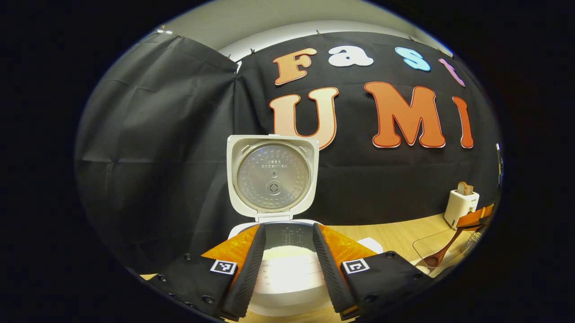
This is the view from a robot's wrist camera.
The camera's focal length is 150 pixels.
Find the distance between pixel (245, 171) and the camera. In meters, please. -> 0.341
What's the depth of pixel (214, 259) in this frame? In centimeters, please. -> 6.7
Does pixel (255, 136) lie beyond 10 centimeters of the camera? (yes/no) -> yes
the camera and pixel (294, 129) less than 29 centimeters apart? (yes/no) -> no
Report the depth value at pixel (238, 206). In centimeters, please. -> 34.2
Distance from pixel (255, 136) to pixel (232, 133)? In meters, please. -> 0.500
